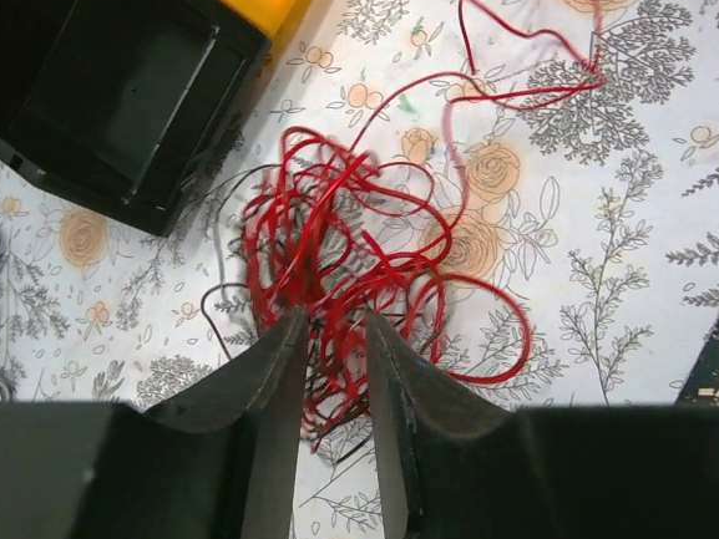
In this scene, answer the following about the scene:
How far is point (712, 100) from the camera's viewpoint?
218 mm

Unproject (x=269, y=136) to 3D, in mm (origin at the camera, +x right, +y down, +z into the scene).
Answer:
(-51, -76, 275)

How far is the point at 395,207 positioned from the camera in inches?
10.02

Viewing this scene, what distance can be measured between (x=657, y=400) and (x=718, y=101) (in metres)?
0.13

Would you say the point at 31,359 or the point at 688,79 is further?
the point at 31,359

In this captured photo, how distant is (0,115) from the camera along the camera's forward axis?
306mm

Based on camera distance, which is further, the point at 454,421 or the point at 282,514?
the point at 282,514

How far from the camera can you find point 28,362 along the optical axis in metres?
0.32

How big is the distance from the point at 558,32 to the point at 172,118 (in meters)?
0.19

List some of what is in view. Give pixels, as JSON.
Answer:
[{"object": "cables", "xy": [350, 248]}]

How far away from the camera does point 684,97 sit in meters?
0.22

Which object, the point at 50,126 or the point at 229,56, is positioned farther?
the point at 50,126

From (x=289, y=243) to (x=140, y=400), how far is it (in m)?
0.14

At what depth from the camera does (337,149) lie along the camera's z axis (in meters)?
0.26

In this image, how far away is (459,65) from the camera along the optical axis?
0.25 m

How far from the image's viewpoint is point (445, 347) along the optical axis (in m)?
0.24

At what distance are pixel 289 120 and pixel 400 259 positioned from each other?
0.10m

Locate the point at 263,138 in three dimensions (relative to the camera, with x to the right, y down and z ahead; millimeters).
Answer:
(-55, -75, 276)
